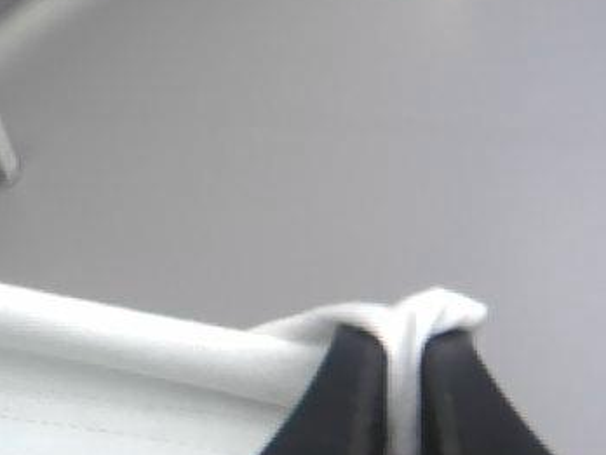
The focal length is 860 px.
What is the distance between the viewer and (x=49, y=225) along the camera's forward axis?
2.183 meters

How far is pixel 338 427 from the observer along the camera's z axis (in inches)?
3.60

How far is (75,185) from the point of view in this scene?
2308 millimetres

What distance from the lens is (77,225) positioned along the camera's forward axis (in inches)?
85.37

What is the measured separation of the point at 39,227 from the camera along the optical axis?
218.3 centimetres
